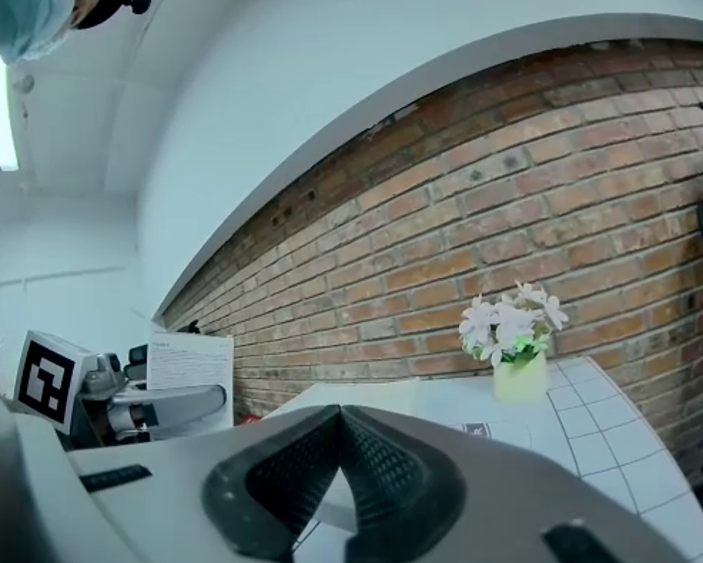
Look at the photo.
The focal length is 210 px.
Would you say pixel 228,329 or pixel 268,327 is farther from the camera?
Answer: Pixel 228,329
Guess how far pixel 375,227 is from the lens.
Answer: 58.4 cm
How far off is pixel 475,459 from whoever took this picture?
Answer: 4.2 cm
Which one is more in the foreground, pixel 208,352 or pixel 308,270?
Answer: Pixel 208,352
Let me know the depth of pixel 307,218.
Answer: 70.9 cm
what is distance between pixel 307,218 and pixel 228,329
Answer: 80.7 cm
